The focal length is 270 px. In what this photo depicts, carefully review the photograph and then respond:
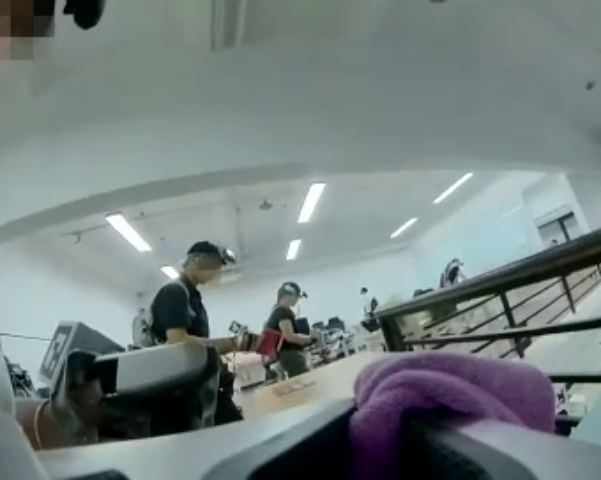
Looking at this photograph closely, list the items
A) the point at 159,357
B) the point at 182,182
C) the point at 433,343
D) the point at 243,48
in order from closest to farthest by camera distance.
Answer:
the point at 159,357, the point at 433,343, the point at 182,182, the point at 243,48

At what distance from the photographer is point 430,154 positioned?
2046 millimetres

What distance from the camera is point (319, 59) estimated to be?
2095 millimetres

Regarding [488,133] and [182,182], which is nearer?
[182,182]

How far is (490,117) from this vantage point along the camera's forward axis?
7.483 feet

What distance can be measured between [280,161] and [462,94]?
6.717 feet

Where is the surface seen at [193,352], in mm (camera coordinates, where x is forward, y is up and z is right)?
(174, -73, -75)

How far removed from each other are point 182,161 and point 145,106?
576 mm

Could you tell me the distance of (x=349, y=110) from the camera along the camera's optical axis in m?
2.001

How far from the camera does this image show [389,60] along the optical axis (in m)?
2.215

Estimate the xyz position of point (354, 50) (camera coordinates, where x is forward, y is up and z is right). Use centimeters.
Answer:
(218.3, 174.9, 39.8)

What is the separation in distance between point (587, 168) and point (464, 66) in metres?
2.817

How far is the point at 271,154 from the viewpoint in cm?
180.1

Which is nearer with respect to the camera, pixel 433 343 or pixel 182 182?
pixel 433 343

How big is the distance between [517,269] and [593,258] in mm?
243

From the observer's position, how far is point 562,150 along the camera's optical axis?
8.189 ft

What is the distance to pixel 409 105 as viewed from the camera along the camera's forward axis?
6.964 feet

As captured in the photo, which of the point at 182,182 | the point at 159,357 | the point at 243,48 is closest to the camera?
the point at 159,357

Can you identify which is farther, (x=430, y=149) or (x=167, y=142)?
(x=430, y=149)

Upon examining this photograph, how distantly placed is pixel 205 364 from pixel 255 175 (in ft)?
5.814

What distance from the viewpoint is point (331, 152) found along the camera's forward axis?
1.881 m

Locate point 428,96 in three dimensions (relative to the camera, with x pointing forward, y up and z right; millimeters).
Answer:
(2180, 1396, 1122)

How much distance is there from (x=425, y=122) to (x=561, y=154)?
7.944 ft
